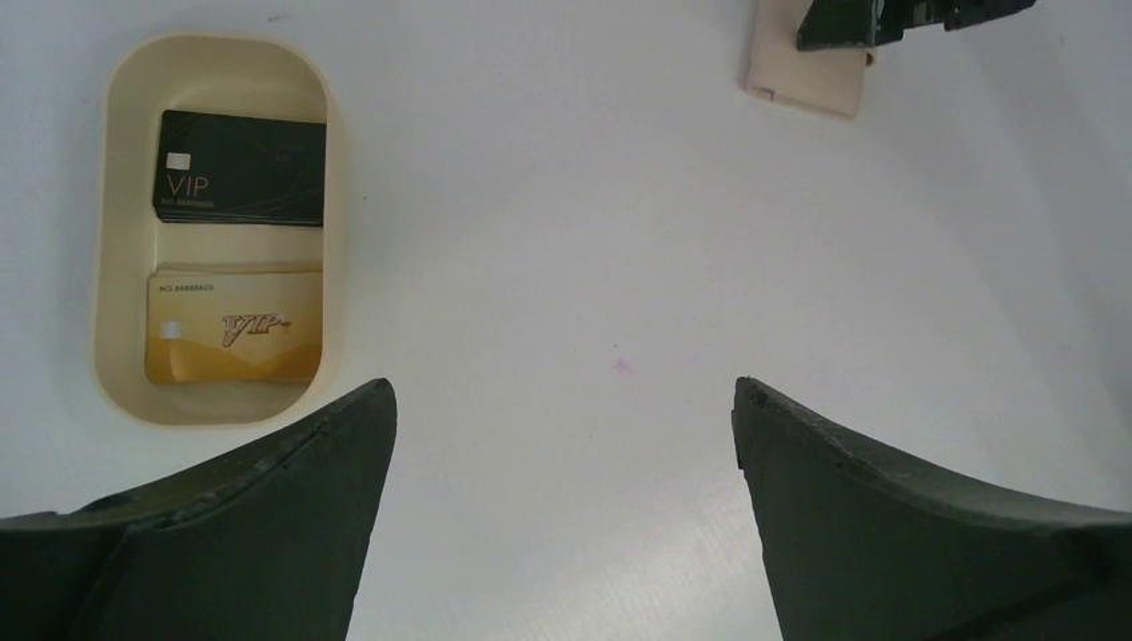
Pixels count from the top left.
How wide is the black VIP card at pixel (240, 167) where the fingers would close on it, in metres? 0.058 meters
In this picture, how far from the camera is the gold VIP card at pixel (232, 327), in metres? 0.295 meters
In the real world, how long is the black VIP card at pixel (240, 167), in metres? 0.084 meters
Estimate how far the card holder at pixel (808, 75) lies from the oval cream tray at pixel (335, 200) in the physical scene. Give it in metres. 0.300 meters
